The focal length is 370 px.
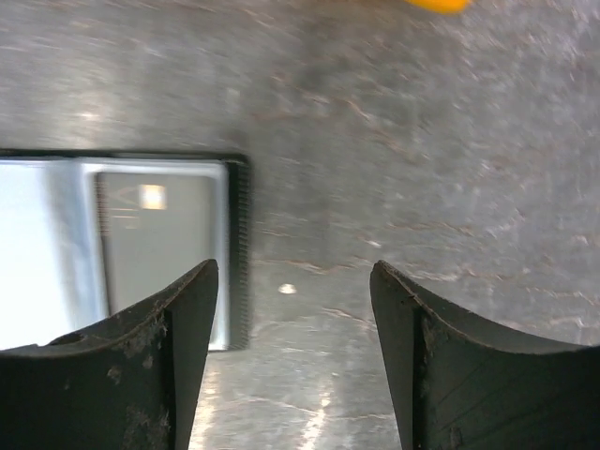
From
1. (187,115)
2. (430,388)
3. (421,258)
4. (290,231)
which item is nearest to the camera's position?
(430,388)

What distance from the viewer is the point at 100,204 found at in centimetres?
17.1

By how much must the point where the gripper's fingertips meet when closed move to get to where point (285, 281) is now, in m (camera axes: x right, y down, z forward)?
(-0.005, 0.013, 0.054)

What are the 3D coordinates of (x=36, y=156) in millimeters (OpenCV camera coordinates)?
(-115, -31, 159)

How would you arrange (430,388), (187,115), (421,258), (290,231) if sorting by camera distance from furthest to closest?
(421,258)
(290,231)
(187,115)
(430,388)

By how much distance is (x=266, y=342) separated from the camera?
214 mm

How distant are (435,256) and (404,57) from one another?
0.112 meters

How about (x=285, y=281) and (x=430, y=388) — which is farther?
(x=285, y=281)

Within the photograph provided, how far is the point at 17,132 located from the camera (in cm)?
15.5

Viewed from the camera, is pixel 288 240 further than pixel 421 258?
No

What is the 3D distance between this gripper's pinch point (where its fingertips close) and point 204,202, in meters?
0.061

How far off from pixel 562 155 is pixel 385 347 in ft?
0.577

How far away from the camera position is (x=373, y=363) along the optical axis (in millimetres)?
235

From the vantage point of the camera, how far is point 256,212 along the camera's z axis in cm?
18.8

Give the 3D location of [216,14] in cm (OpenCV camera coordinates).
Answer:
(-3.5, -9.1, 15.6)

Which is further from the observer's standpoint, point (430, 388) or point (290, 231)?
point (290, 231)

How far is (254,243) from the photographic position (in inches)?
7.58

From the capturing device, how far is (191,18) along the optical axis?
0.155 meters

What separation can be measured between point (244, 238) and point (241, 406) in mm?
110

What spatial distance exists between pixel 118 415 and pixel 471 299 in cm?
22.2

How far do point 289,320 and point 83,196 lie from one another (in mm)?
124

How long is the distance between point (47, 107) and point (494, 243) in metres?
0.246

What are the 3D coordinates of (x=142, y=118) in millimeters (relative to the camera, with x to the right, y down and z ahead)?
(-70, -48, 163)

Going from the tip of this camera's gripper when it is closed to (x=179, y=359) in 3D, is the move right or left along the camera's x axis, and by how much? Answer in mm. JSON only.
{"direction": "left", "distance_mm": 31}

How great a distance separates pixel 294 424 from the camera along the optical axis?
23.8 centimetres

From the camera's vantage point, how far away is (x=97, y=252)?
177mm

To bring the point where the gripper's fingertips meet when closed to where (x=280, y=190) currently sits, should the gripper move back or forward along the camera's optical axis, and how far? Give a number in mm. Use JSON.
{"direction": "forward", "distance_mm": 37}
